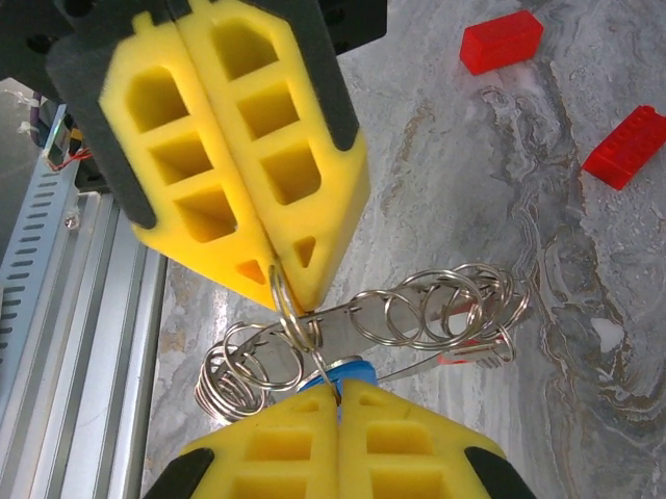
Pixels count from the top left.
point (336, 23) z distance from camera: 0.12 metres
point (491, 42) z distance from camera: 0.34 metres
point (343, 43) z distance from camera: 0.13 metres
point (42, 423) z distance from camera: 0.26 metres
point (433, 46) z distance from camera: 0.39 metres
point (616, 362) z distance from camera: 0.24 metres
